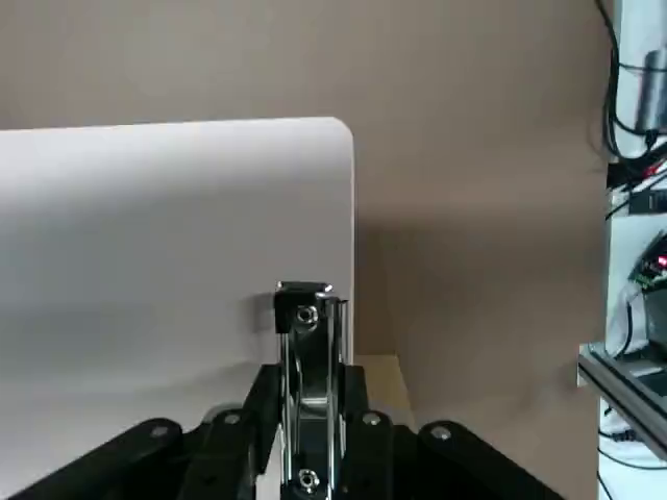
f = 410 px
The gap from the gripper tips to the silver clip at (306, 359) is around 1.8 cm.
